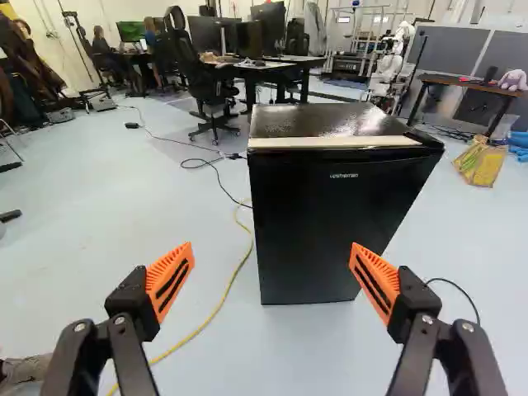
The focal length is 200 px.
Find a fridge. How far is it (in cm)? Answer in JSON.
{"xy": [330, 227], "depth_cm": 59.7}
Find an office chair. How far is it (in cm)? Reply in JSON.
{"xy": [206, 74], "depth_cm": 177.7}
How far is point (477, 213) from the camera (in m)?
1.45
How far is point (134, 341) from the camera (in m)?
0.09
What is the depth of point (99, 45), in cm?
407.3
